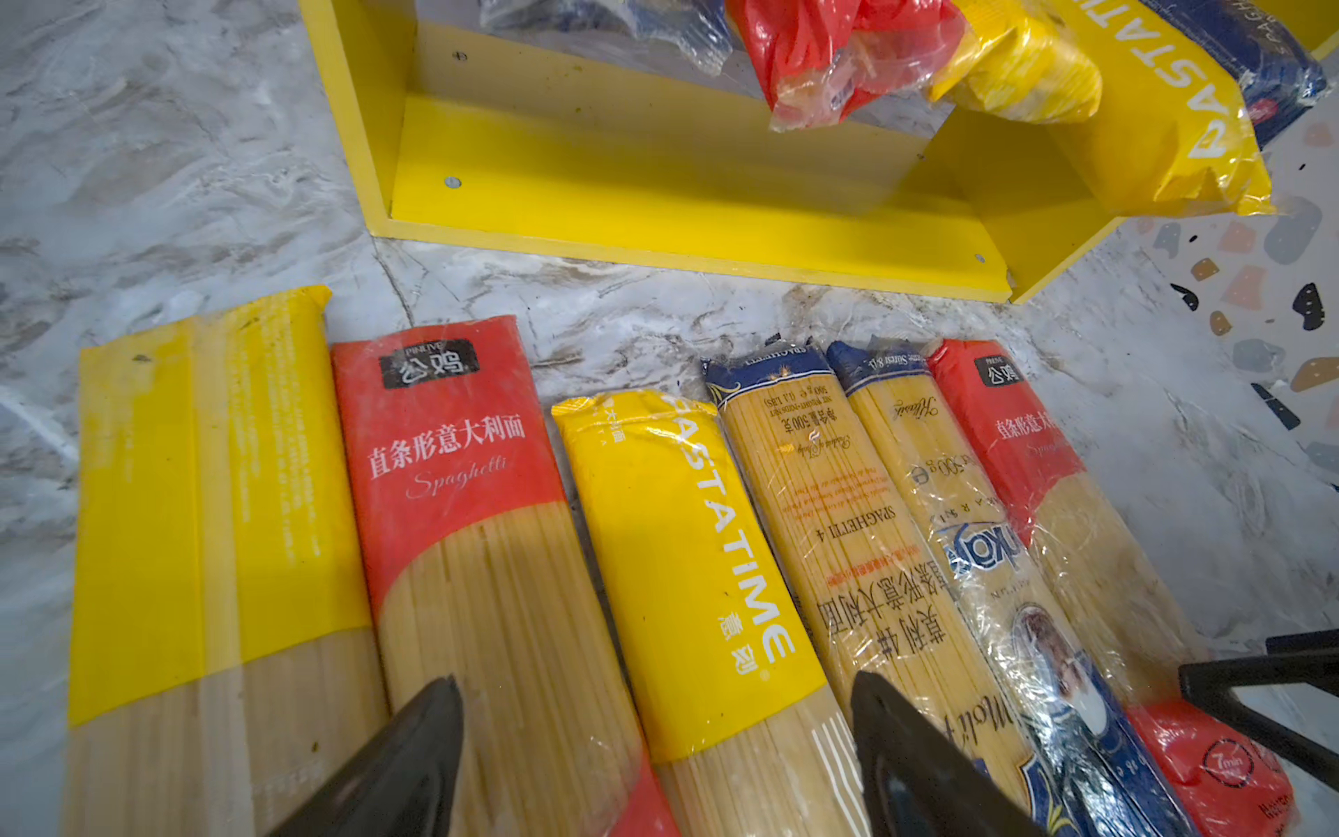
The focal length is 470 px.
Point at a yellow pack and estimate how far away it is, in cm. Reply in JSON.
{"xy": [718, 652], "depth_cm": 18.8}
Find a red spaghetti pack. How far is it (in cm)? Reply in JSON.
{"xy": [834, 54], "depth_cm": 15.7}
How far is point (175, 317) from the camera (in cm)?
21.8
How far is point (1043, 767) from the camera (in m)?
0.205
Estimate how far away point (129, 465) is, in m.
0.166
